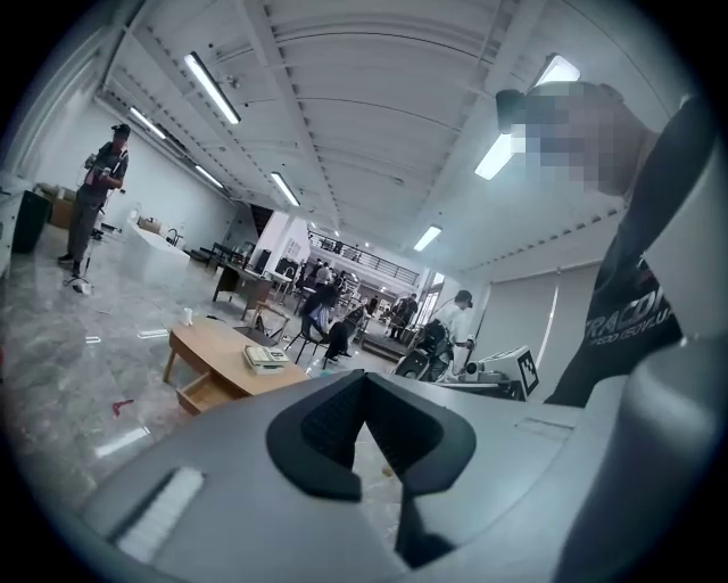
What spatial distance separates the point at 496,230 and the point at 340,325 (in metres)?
2.85

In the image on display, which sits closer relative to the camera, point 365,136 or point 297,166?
point 365,136

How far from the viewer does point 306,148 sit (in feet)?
6.62

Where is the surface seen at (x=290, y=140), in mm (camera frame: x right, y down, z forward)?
(-1144, -2332, 2093)

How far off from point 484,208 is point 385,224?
2263mm

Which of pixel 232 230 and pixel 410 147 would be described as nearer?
pixel 410 147

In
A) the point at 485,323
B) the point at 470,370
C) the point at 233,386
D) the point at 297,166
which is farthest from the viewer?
the point at 485,323

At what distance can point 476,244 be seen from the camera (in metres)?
2.94

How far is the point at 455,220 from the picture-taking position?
2.57 m

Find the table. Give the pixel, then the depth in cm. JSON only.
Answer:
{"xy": [216, 344], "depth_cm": 88.3}

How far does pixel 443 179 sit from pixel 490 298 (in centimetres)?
276.5

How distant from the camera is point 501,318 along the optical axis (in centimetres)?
273.9

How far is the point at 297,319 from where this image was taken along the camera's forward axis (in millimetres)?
4004

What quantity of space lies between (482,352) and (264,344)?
362.2 centimetres

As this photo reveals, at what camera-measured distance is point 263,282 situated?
8.628 ft

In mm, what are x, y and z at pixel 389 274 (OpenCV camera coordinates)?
(806, -414, 5214)

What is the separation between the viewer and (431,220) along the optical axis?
2884mm

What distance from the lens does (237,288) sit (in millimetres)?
2771
